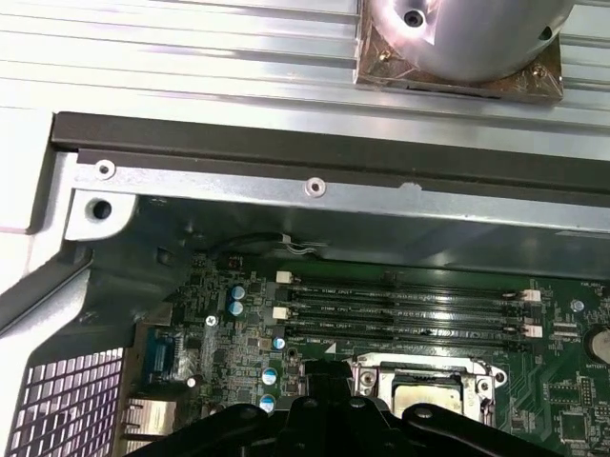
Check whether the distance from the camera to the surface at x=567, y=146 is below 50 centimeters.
yes
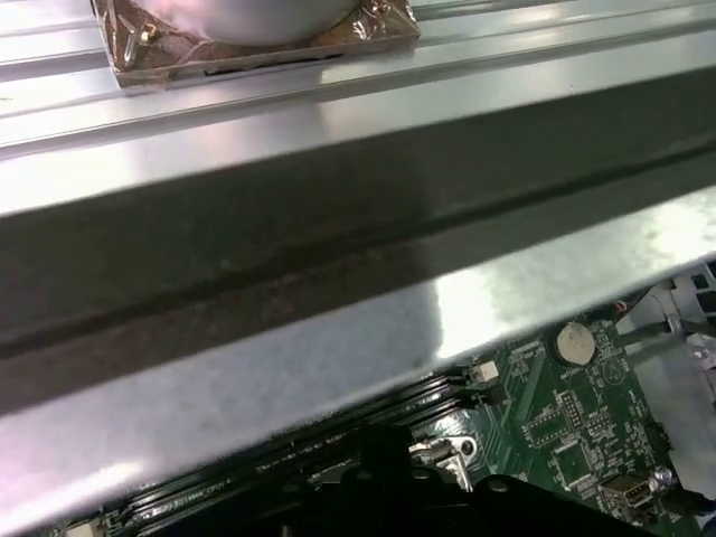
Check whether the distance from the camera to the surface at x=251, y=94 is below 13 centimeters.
no
